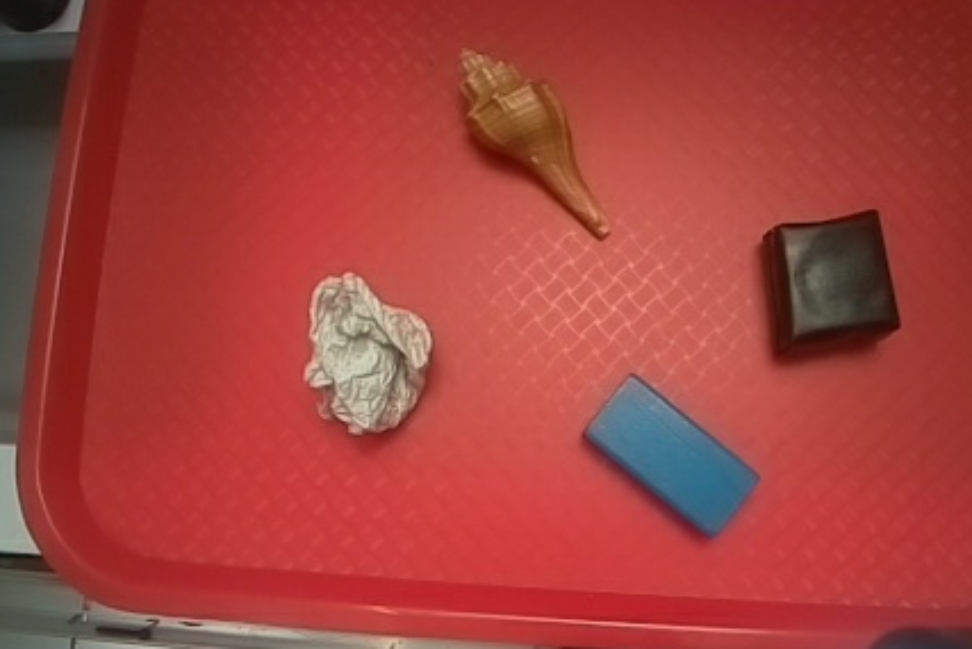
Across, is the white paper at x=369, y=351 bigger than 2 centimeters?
Yes.
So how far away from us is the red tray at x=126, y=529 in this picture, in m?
About 0.294 meters.
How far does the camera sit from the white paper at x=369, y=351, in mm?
About 258 millimeters.
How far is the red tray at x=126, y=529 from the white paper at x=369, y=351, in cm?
About 13.2 centimeters.
